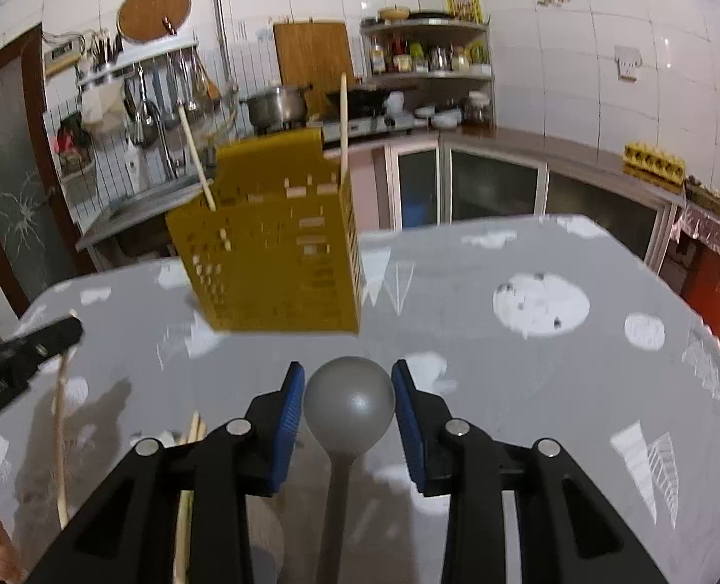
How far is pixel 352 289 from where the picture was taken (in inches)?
9.96

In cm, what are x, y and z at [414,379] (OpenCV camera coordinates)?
(4.1, 6.5, 22.6)

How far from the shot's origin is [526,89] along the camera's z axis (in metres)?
1.265

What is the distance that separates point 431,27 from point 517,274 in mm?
1706

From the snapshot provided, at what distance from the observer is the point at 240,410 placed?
8.39 inches

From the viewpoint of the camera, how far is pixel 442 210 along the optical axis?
1.502 metres

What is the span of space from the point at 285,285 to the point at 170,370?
14.0 centimetres

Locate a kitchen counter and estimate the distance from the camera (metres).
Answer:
[549,152], 0.898 metres

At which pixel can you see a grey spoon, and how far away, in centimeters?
(349, 406), 10.8 centimeters

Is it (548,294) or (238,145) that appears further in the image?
(548,294)

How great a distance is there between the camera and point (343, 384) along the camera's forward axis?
0.114m

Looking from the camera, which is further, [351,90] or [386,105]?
[386,105]

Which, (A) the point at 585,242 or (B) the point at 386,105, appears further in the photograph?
(B) the point at 386,105

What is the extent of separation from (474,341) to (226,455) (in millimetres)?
225

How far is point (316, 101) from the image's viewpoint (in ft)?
4.686

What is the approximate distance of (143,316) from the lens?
1.037 ft

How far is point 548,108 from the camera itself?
1224 mm

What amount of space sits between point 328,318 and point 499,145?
115.7 cm

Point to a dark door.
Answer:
(5, 167)

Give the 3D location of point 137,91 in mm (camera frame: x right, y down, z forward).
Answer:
(-972, -890, 899)
